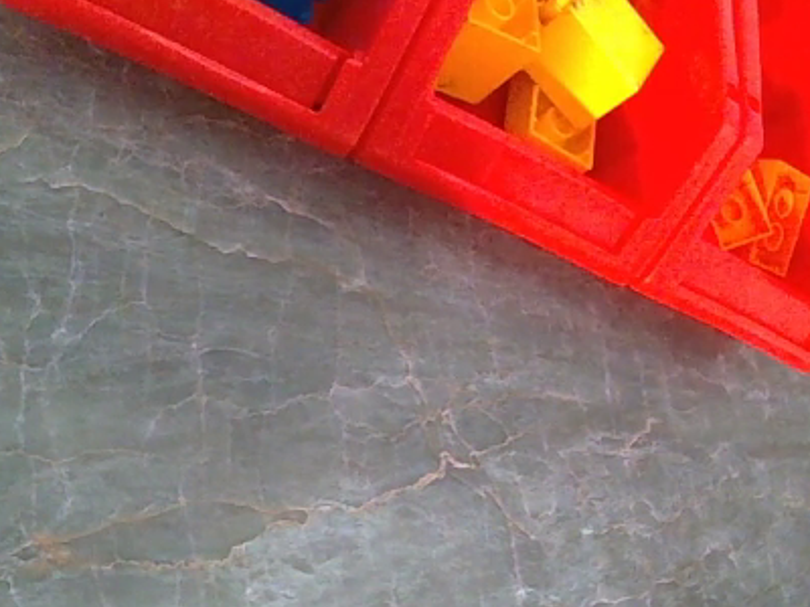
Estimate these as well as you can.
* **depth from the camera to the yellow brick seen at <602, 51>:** 11.0 inches
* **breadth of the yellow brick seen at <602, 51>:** 1.7 inches
